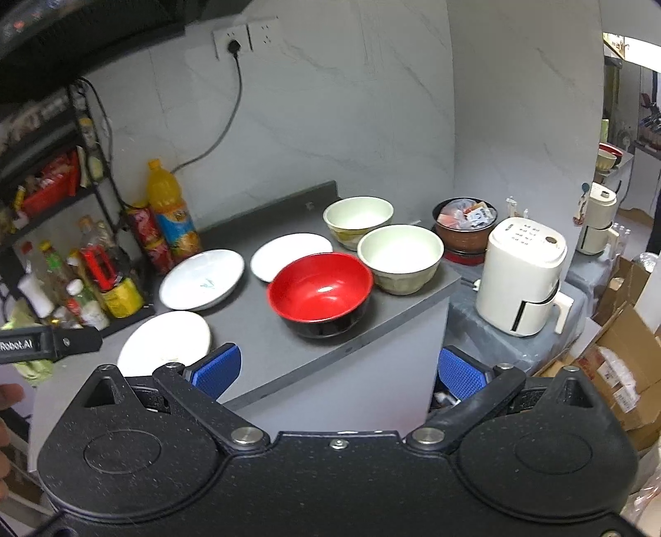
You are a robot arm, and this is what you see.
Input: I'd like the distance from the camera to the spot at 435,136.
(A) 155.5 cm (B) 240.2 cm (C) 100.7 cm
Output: (C)
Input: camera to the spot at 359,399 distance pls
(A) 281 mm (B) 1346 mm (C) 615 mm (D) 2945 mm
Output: (C)
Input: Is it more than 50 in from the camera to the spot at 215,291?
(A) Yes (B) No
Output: (B)
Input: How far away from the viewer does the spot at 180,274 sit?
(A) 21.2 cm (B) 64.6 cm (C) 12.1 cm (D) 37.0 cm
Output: (B)
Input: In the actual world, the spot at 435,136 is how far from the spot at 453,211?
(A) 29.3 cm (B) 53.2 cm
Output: (A)
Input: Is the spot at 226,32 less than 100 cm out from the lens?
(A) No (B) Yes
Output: (B)
